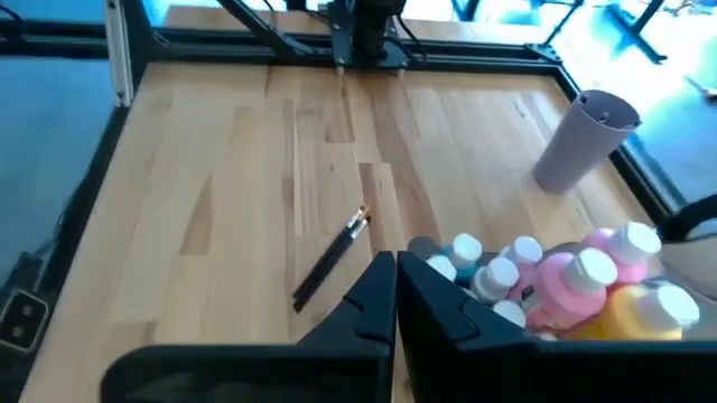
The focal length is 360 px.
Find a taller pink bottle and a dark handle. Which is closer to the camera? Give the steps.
Taller pink bottle: at (631, 244), depth ≈ 26.6 cm
Dark handle: at (698, 213), depth ≈ 36.9 cm
Compare the depths: 26.6 < 36.9
Closer to the camera: taller pink bottle
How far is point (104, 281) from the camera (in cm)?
36.4
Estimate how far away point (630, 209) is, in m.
0.513
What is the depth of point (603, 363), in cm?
3.5
